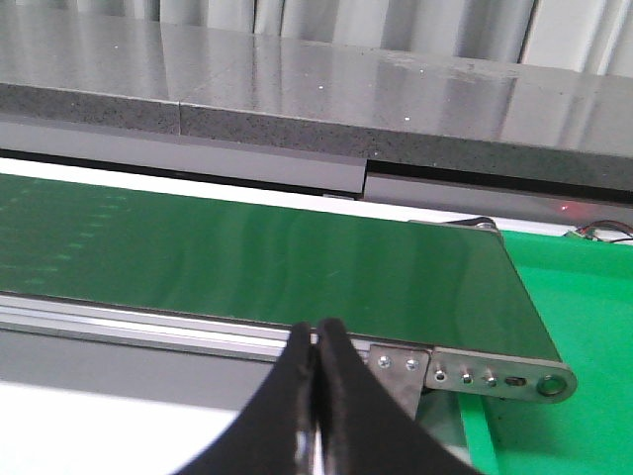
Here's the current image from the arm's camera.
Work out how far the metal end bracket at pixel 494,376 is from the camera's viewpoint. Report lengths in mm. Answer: 274 mm
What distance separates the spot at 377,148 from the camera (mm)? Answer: 562 mm
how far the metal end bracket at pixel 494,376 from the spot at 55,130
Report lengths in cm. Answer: 55.8 cm
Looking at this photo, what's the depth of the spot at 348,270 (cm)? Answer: 33.7 cm
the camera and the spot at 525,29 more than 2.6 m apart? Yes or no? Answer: no
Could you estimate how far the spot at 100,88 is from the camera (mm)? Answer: 574 mm
